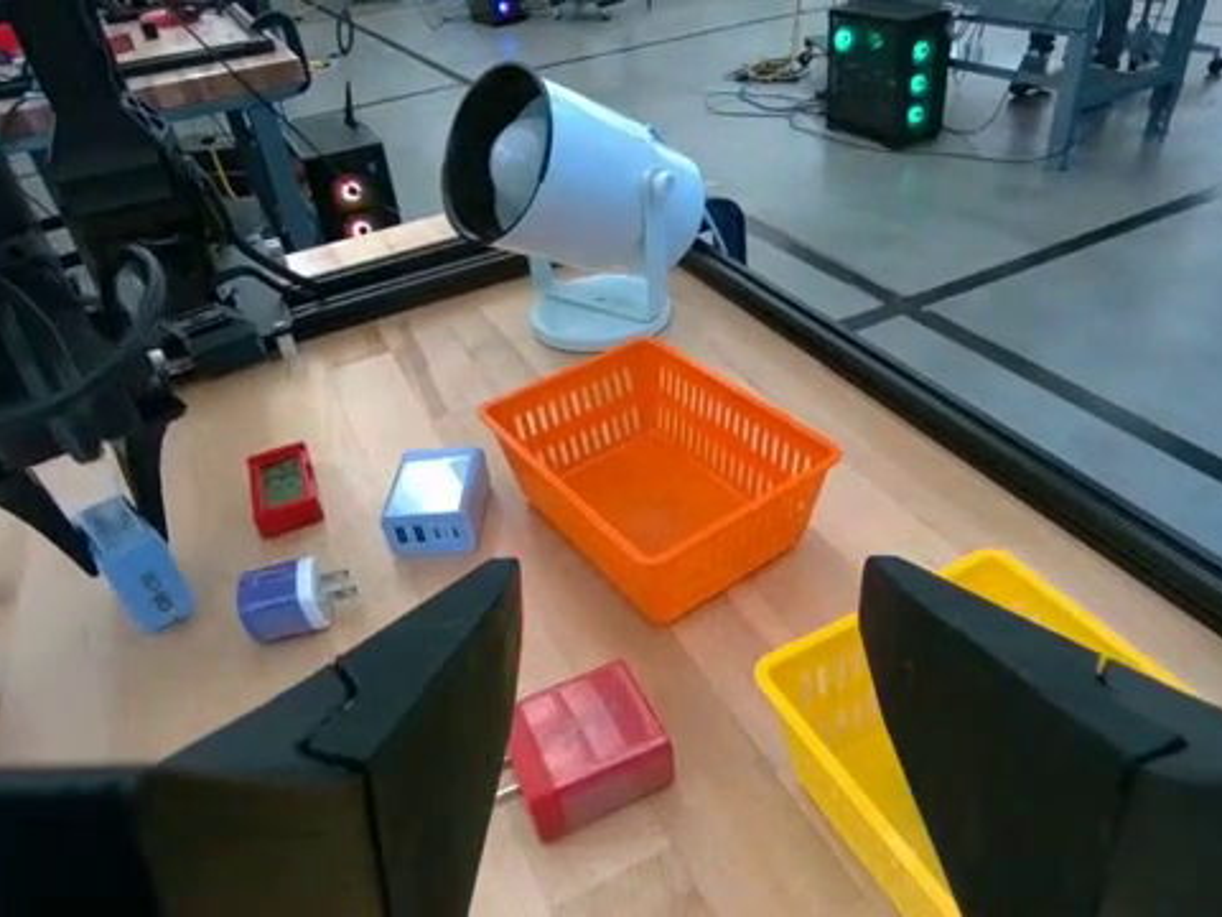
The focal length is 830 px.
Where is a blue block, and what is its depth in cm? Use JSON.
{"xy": [131, 551], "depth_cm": 37.1}
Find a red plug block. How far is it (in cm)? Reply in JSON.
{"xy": [589, 750], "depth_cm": 29.7}
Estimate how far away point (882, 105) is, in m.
3.329
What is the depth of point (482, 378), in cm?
56.5
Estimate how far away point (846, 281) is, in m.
2.479
